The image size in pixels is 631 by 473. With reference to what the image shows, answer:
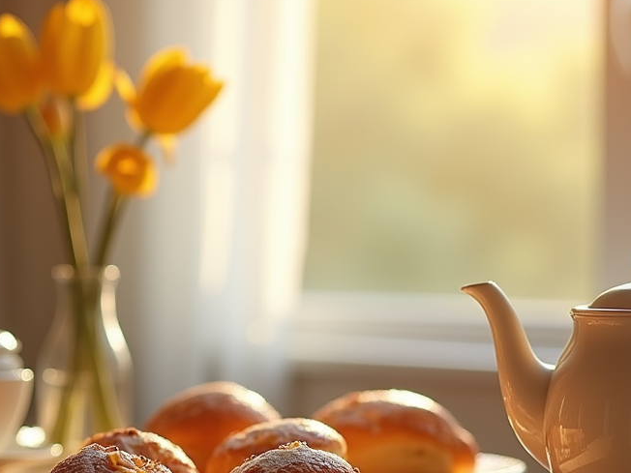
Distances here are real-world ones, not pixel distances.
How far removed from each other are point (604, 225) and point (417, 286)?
54cm

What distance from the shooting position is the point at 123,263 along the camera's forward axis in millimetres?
2595

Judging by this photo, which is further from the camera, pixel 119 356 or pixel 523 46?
pixel 523 46

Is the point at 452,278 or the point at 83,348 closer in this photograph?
the point at 83,348

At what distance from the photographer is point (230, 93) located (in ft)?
8.25

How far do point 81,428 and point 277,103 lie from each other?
1.21 metres

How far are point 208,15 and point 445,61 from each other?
0.51 meters

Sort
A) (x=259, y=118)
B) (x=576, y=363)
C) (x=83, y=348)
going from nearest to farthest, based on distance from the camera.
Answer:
(x=576, y=363), (x=83, y=348), (x=259, y=118)

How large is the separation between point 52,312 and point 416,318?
79 centimetres

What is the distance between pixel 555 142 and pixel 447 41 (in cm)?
32

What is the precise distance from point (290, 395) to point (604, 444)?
67.2 inches

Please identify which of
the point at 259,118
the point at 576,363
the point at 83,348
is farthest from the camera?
the point at 259,118

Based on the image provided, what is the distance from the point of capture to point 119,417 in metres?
1.36

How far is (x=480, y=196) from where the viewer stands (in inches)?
105

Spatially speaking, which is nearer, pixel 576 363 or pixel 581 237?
pixel 576 363

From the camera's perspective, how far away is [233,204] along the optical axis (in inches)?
98.4

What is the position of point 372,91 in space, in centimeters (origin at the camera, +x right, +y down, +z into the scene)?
(12, -31, 281)

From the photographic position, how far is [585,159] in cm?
255

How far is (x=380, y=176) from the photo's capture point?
2.80 meters

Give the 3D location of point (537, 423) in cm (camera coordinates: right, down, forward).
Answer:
(15, 13, 89)

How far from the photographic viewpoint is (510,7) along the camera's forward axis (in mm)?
2617

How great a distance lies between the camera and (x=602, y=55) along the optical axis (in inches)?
92.5

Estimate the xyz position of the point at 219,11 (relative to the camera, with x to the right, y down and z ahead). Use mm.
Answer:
(-186, -435, 2524)
